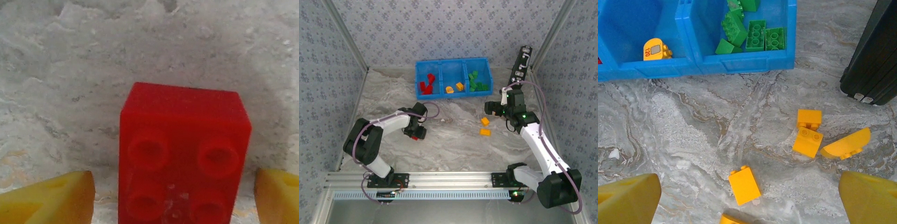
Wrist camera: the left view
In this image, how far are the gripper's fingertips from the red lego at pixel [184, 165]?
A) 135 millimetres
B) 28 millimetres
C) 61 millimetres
B
